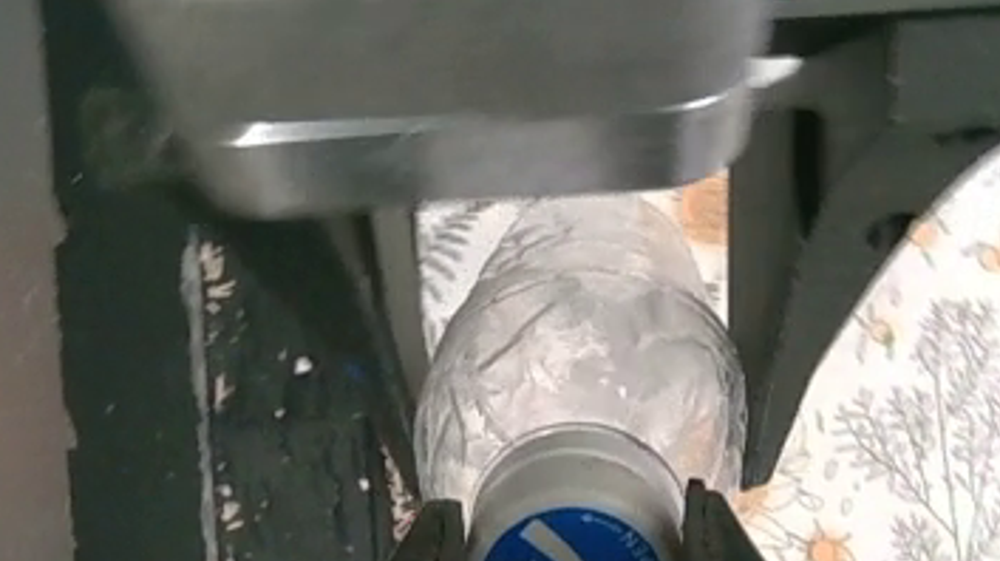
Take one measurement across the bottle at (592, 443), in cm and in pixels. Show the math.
Physical size ≈ 5.5 cm
Edge pixels: (417, 443), (740, 443)
Apparent size = 740 - 417 = 323 px
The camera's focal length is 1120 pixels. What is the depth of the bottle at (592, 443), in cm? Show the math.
Depth = focal length · physical size / apparent size = 1120 · 5.5 / 323 = 19.1 cm
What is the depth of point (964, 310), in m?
0.43
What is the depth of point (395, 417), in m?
0.20
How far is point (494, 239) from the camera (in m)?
0.44
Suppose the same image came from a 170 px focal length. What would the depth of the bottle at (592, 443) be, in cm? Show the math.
Depth = focal length · physical size / apparent size = 170 · 5.5 / 323 = 2.9 cm
